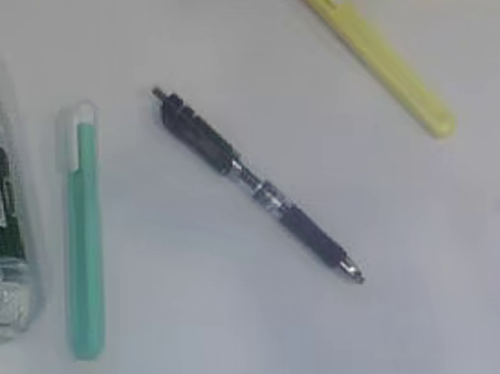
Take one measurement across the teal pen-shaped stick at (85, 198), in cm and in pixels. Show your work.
Physical span ~ 13.1 cm
Endpoints: (84, 103), (87, 360)
Span in the image = sqrt((87 - 84)**2 + (360 - 103)**2) = 257 px
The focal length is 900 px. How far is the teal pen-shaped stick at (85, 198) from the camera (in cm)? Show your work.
Distance = focal length * physical span / span in the image = 900 * 13.1 / 257 = 45.9 cm
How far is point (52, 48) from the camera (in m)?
0.472
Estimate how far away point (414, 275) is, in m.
0.476
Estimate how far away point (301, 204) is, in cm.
47.5
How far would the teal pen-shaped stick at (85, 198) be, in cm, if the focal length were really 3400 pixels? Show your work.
Distance = focal length * physical span / span in the image = 3400 * 13.1 / 257 = 173.3 cm
